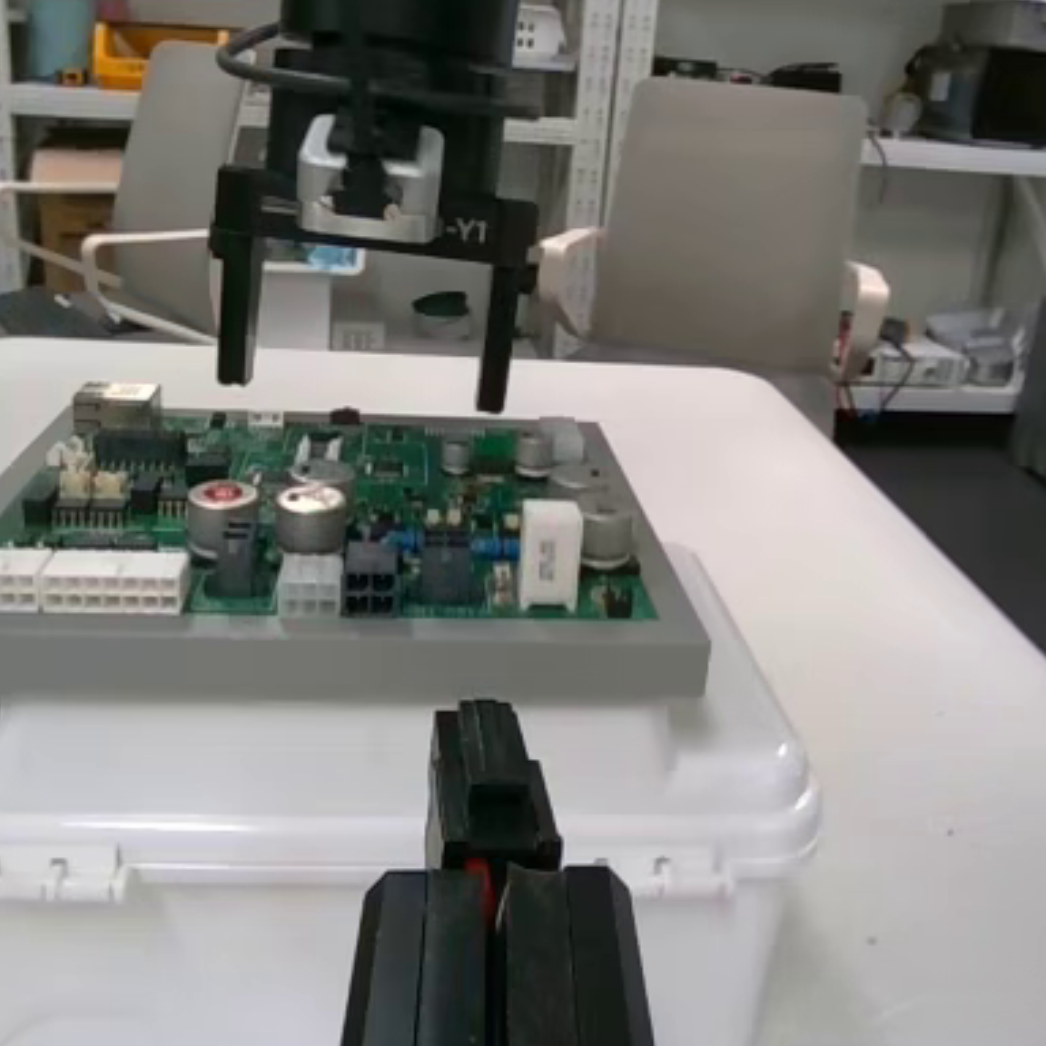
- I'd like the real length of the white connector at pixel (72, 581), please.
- 3 centimeters
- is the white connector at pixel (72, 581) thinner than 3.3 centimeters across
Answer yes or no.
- yes
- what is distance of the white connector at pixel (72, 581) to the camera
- 25 centimeters
